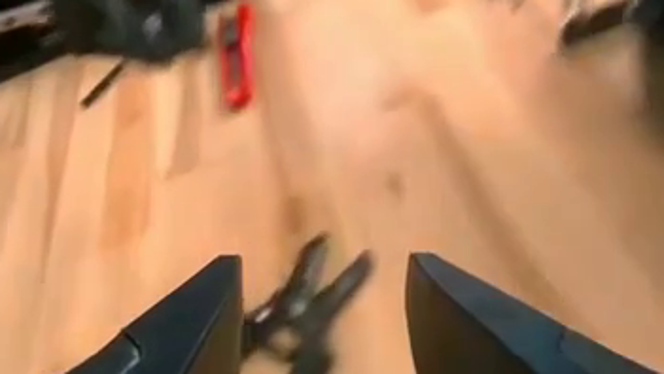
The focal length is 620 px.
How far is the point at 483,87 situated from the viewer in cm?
42.7

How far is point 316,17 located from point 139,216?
24.3 centimetres

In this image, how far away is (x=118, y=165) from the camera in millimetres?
499

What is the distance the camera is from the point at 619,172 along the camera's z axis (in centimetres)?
34.8

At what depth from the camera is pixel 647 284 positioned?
301 mm

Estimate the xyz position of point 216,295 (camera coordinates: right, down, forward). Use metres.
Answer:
(-0.016, 0.015, 0.085)

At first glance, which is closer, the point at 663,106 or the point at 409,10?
the point at 663,106

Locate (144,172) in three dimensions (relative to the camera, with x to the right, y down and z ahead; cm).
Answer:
(-14.9, -1.1, 48.0)

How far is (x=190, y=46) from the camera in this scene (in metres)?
0.349

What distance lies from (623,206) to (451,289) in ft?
0.912

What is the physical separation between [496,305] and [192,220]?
1.185 feet

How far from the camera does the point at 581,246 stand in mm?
325

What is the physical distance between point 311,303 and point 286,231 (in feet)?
0.214

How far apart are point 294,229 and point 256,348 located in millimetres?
84

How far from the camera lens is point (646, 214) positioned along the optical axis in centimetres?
32.6

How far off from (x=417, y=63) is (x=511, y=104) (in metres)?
0.089

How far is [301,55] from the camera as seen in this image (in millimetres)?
523

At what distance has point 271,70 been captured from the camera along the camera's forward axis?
0.522m

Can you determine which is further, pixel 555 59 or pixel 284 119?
pixel 284 119

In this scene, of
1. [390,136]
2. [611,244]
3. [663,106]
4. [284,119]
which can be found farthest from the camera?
[284,119]

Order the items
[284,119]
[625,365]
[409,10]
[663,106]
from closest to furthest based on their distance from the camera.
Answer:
[625,365] < [663,106] < [284,119] < [409,10]

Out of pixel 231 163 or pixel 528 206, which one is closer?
pixel 528 206

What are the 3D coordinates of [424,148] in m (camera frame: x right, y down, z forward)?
(0.059, -0.025, 0.406)
